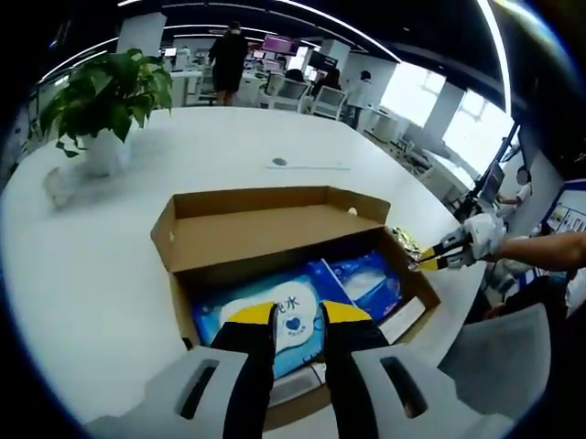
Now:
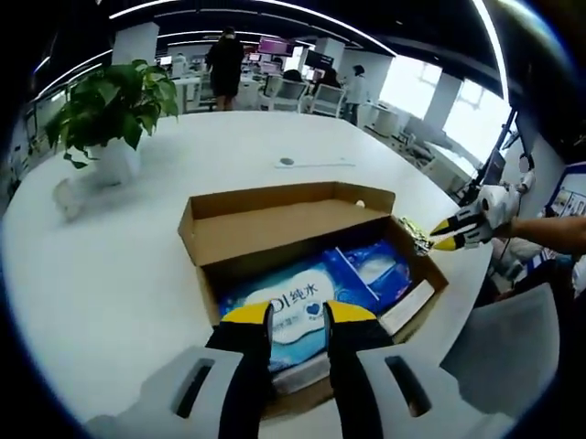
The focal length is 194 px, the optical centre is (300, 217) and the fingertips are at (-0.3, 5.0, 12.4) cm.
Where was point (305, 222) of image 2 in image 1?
[293, 229]
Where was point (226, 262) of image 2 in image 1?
[202, 269]
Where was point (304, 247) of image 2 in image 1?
[288, 257]
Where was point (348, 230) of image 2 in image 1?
[338, 240]
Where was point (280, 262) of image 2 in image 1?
[261, 272]
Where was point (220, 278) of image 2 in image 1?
[195, 285]
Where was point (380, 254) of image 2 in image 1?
[369, 267]
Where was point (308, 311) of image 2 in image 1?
[287, 326]
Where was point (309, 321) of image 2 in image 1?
[288, 336]
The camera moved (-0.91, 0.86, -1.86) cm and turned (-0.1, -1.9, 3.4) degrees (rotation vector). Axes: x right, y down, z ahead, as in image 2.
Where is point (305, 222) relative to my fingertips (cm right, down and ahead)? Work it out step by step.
In image 1: (293, 229)
Lens distortion: small
Corrected for the turn = (293, 229) rotated by (0.1, 1.9, -3.4) degrees = (300, 229)
Shift in y = 229 - 222 = 7 px, too small to triangulate
Estimated depth ≈ 27.6 cm
Right of the camera = (x - centre x) * depth / focal length = (305 - 300) * 27.6 / 194 = 0.7 cm
Down from the camera = (y - centre y) * depth / focal length = (222 - 217) * 27.6 / 194 = 0.7 cm
Offset = (right, down, depth) - fingertips = (0.7, 0.7, 27.6) - (-0.3, 5.0, 12.4) = (1.0, -4.3, 15.2) cm
Between the fingers? no
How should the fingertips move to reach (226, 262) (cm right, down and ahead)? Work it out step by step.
In image 1: (202, 269)
Lens distortion: too large to triangulate
Estimated depth ≈ 18.0 cm
Right of the camera ≈ -7.3 cm
Down from the camera ≈ 4.4 cm
Offset = (right, down, depth) - fingertips = (-7.3, 4.4, 18.0) - (-0.3, 5.0, 12.4) = (-7.0, -0.6, 5.6) cm
Between the fingers? no
